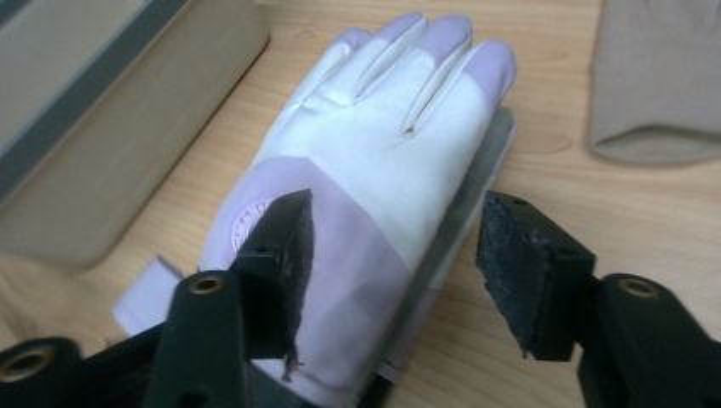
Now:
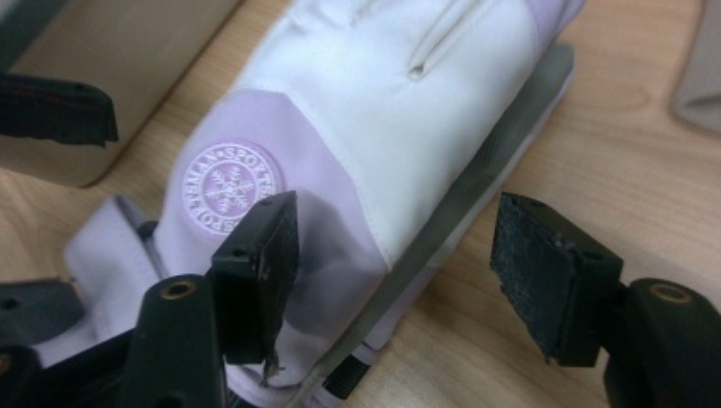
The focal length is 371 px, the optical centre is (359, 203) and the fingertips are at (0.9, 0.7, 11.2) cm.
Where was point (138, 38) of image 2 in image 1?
[145, 128]
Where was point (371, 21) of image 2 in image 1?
[368, 101]
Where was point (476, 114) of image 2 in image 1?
[457, 156]
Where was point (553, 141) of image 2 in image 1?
[509, 180]
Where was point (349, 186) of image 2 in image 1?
[369, 220]
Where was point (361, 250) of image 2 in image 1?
[386, 265]
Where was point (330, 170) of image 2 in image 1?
[351, 211]
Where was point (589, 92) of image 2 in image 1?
[528, 141]
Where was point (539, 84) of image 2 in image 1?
[492, 139]
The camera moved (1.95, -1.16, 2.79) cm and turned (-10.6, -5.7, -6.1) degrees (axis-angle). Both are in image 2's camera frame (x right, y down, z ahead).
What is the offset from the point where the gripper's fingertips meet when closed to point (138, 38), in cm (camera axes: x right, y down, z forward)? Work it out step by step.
Same point in image 1: (145, 128)
Lens distortion: small
Corrected for the turn = (145, 128) rotated by (10.6, 5.7, 6.1) degrees = (193, 38)
Parallax in x = 193 - 138 = 55 px
Pixels from centre = 193 - 359 = -166 px
Depth = (focal length * move right - pixels from centre * move ahead) / parallax = (371 * 1.95 - (-166) * 2.79) / 55 = (723.45 - (-463.14)) / 55 = 1186.59 / 55 = 21.6 cm
Right of the camera ~ -13.0 cm
Down from the camera ~ -9.7 cm
From the fingertips = (right, down, depth) - fingertips = (-13.0, -9.7, 21.6) - (0.9, 0.7, 11.2) = (-13.9, -10.4, 10.4) cm
If I closed now, would that point be between the fingertips? no
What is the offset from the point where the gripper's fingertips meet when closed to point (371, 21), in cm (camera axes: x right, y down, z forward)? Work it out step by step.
Same point in image 1: (368, 101)
Lens distortion: small
Corrected for the turn = (368, 101) rotated by (10.6, 5.7, 6.1) degrees = (423, 25)
Parallax in x = 423 - 371 = 52 px
Pixels from centre = 423 - 359 = 64 px
Depth = (focal length * move right - pixels from centre * move ahead) / parallax = (371 * 1.95 - 64 * 2.79) / 52 = (723.45 - 178.56) / 52 = 544.89 / 52 = 10.5 cm
Right of the camera = (x - centre x) * depth / focal length = (371 - 359) * 10.5 / 371 = 0.3 cm
Down from the camera = (y - centre y) * depth / focal length = (21 - 203) * 10.5 / 371 = -5.2 cm
From the fingertips = (right, down, depth) - fingertips = (0.3, -5.2, 10.5) - (0.9, 0.7, 11.2) = (-0.6, -5.9, -0.7) cm
If I closed now, would that point be between the fingertips? no
